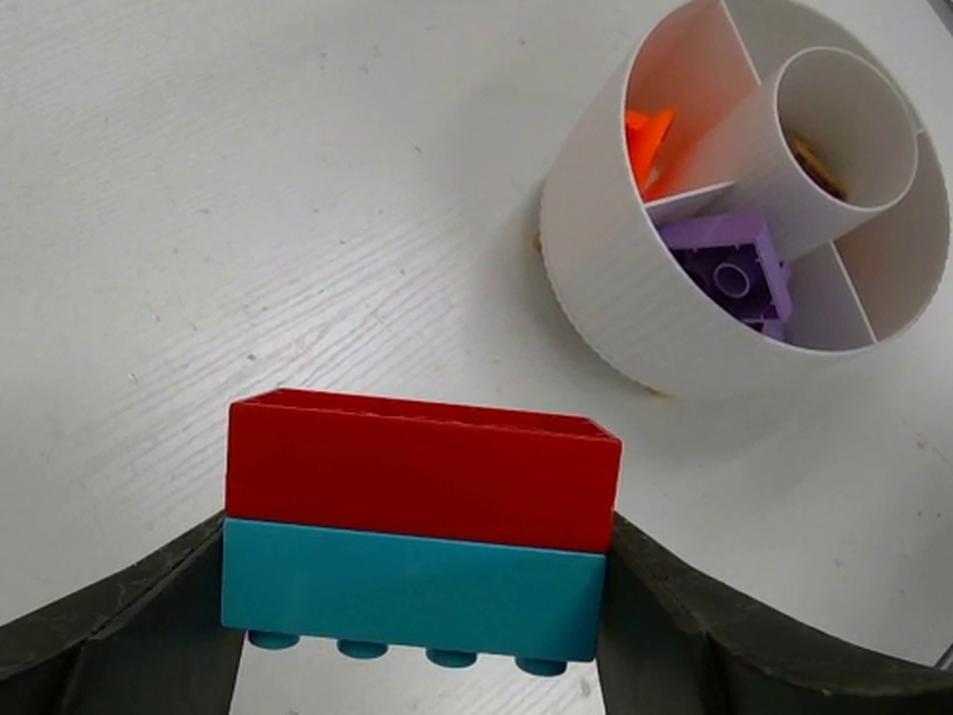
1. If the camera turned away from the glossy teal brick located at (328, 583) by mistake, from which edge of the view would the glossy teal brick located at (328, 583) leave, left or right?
left
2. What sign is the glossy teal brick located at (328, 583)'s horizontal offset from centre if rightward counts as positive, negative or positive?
negative
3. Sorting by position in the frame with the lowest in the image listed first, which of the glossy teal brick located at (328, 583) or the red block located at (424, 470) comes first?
the glossy teal brick
